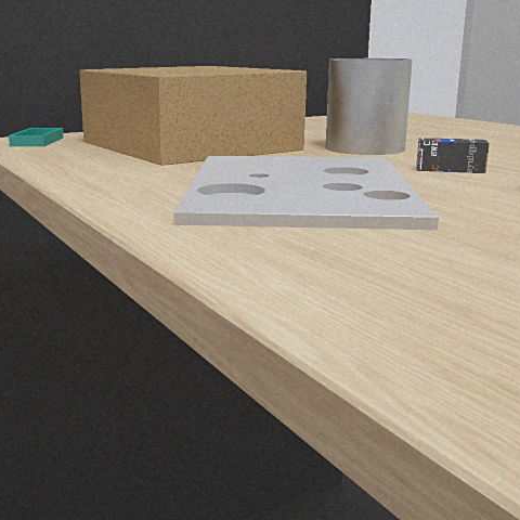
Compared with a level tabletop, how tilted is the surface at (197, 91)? Around 90 deg
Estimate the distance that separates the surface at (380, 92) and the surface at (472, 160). Around 123 millimetres
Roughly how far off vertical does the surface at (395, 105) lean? Around 0 deg
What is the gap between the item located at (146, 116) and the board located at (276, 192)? Around 19 millimetres
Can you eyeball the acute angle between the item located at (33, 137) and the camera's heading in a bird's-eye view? Around 1 deg
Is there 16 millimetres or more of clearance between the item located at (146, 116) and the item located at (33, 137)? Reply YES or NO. YES
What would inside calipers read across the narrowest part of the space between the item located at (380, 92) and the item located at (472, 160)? Around 73 millimetres
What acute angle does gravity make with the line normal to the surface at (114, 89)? Around 90 deg
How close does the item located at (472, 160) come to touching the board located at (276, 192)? Around 23 millimetres
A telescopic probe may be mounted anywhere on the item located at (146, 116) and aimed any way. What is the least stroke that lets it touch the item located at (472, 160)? Around 133 millimetres
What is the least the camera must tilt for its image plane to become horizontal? Around 73 deg
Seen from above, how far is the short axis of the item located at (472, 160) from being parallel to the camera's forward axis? Around 10 deg
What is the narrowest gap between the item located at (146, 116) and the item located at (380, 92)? Around 24 millimetres
